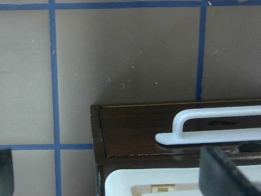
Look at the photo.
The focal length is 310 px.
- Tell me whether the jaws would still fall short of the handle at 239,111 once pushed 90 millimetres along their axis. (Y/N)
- Y
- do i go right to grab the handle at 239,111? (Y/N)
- Y
